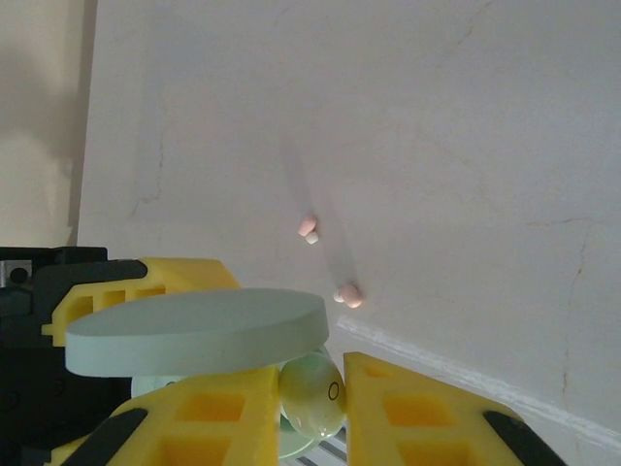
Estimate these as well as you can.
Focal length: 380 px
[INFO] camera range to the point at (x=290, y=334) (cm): 7.6
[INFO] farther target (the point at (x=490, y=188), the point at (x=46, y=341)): point at (x=490, y=188)
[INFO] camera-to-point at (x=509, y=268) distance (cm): 27.5
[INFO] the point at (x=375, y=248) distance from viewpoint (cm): 33.3
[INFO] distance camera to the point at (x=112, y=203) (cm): 56.5
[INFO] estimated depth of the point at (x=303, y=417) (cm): 8.5
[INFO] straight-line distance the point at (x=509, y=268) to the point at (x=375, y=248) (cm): 10.6
